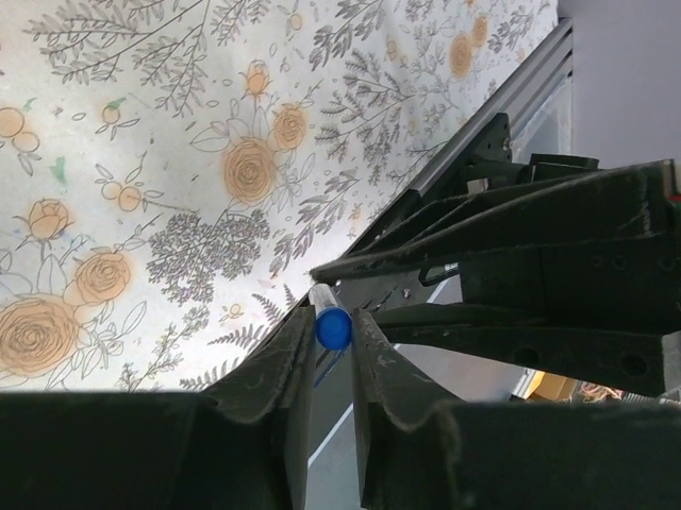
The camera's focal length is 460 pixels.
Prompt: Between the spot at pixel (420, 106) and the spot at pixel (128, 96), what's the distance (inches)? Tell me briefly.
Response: About 10.1 in apart.

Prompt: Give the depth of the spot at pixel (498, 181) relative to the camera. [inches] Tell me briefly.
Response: It's about 16.7 in away.

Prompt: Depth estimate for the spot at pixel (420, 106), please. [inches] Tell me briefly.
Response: Roughly 15.8 in.

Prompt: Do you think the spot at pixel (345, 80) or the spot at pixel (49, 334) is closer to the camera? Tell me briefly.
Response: The spot at pixel (49, 334) is nearer the lens.

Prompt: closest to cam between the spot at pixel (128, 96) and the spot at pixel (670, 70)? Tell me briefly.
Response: The spot at pixel (128, 96).

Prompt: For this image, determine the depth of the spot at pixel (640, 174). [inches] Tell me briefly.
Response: It's 5.3 in away.

